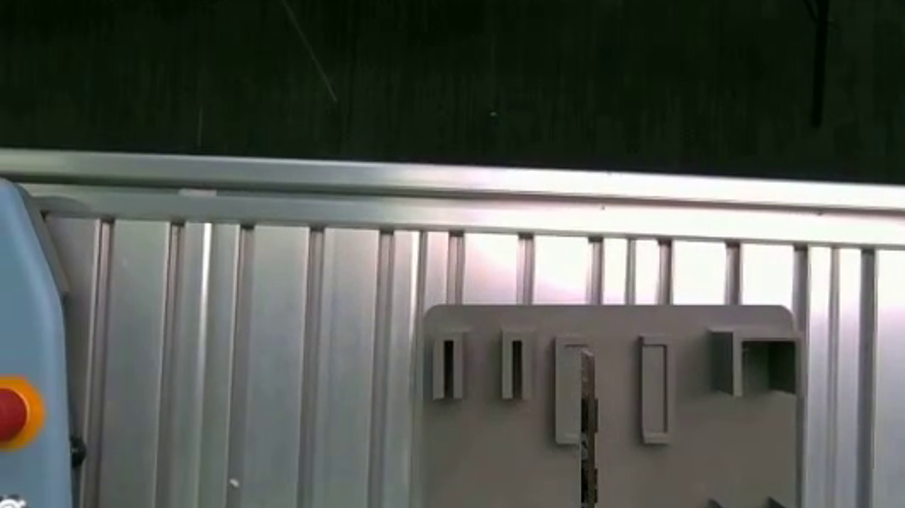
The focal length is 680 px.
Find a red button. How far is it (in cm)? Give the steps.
Position in the image: (11, 406)
Edges: (13, 391), (13, 440)
Span in the image = 440 - 391 = 49 px
Physical span ≈ 2.5 cm
Depth = focal length × physical span / span in the image = 680 × 2.5 / 49 = 34.7 cm
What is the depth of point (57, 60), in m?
1.213
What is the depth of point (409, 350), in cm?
38.0
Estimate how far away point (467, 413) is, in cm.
37.3
